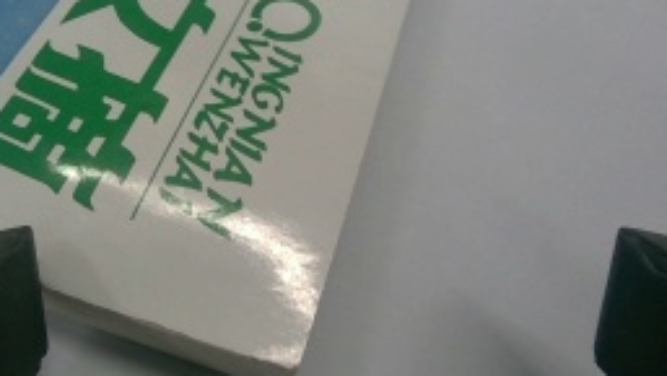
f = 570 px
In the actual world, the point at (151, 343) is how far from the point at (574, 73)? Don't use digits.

One hundred twenty-two millimetres.

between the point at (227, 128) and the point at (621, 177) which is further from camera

The point at (621, 177).

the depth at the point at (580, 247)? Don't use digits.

One hundred twenty-four millimetres.

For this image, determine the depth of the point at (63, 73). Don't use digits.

Ninety-six millimetres.

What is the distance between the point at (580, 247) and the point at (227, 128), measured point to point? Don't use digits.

Seventy-eight millimetres.

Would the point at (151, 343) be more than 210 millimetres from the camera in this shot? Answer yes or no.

No.

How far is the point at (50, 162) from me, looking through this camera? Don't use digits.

Eighty-eight millimetres.

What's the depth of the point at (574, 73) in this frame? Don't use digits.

One hundred fifty-one millimetres.

